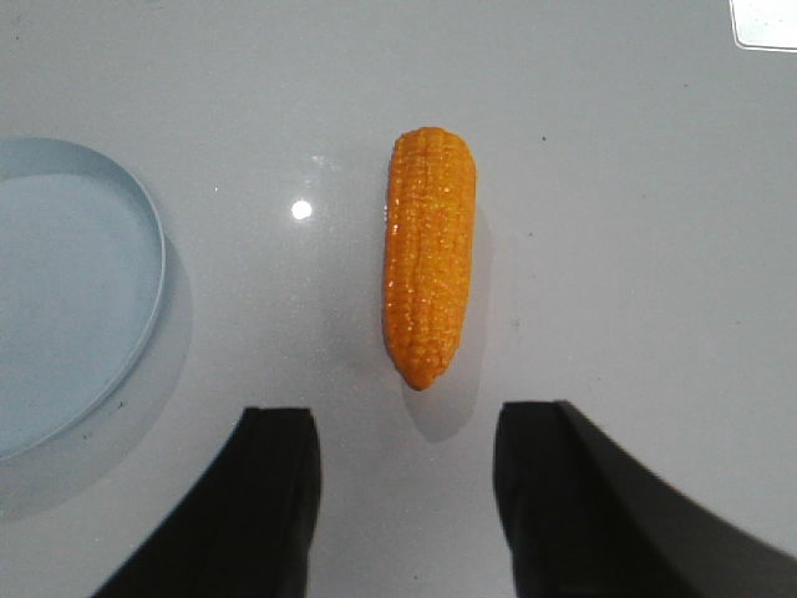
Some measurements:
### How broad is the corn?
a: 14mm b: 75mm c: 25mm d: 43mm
d: 43mm

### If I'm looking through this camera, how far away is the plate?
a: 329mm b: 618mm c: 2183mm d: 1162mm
a: 329mm

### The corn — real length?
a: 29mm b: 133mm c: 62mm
b: 133mm

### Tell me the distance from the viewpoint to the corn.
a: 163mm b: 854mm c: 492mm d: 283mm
d: 283mm

